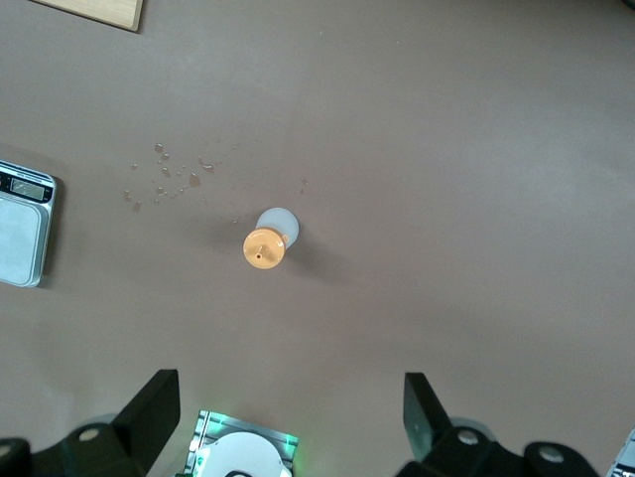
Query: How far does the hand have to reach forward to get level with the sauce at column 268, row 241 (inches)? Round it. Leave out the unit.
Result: 13
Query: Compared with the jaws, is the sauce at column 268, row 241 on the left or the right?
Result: left
